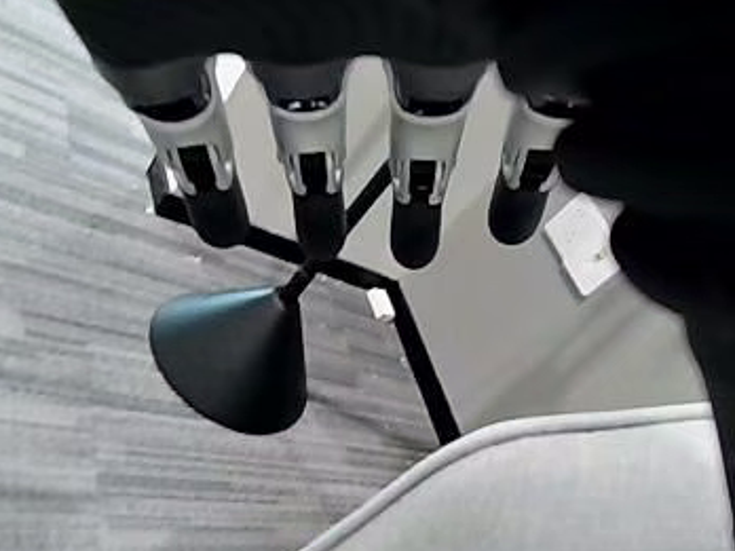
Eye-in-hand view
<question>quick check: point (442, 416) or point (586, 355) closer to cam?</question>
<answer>point (586, 355)</answer>
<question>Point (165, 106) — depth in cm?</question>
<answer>13.4</answer>
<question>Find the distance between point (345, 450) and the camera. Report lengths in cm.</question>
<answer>105.7</answer>
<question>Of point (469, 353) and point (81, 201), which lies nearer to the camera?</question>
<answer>point (81, 201)</answer>
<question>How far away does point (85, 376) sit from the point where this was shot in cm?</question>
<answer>85.8</answer>
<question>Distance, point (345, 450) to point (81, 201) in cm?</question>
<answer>56.4</answer>
